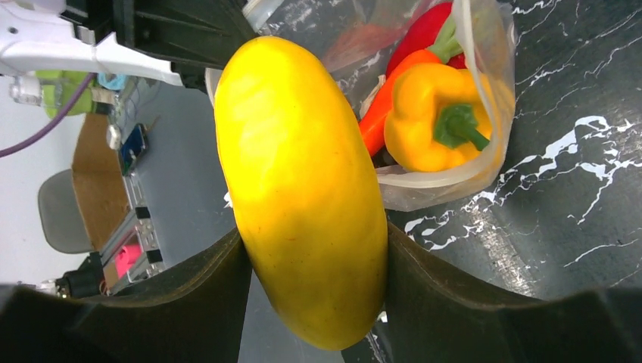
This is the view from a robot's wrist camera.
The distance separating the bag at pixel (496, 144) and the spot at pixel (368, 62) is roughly 26 centimeters.
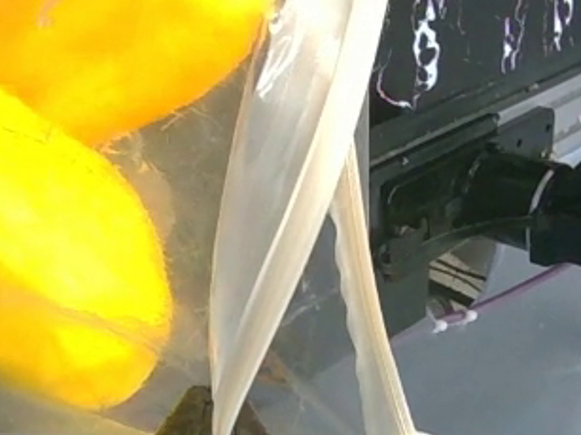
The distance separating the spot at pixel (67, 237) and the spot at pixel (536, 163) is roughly 42 centimeters.
